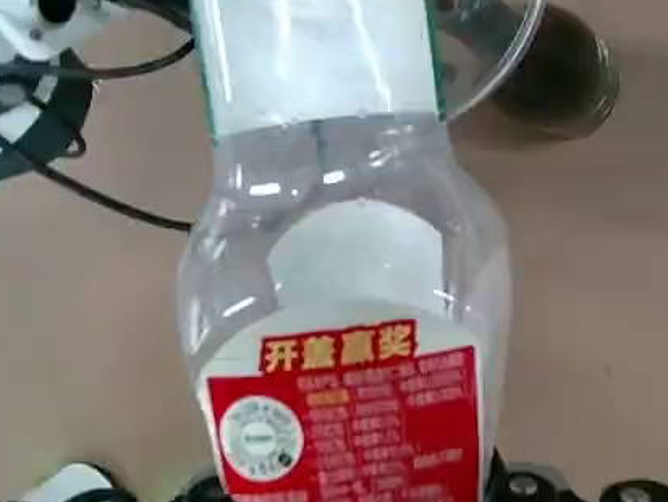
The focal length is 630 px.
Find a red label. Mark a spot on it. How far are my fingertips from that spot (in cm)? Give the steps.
Where the fingertips would meet: pixel (388, 425), depth ≈ 15.6 cm
Red label: pixel (350, 444), depth ≈ 9.3 cm
Ahead = object depth - fingertip depth = 9.3 - 15.6 = -6.3 cm
Right of the fingertips ≈ -0.2 cm
Down from the fingertips ≈ -1.9 cm
Straight-line distance = √(ahead² + right² + down²) = √((-6.3)² + (-0.2)² + (-1.9)²) = 6.6 cm
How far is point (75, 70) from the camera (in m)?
0.34
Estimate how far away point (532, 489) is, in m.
0.11
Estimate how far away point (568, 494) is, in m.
0.10
